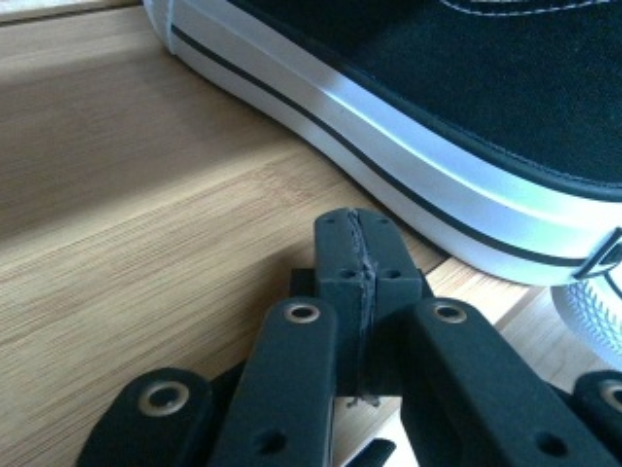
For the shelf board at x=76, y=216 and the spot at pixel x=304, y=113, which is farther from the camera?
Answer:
The spot at pixel x=304, y=113 is further.
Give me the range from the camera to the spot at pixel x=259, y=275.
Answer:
4.4 inches or so.
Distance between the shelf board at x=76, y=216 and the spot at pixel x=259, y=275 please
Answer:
The distance is about 2.1 inches.
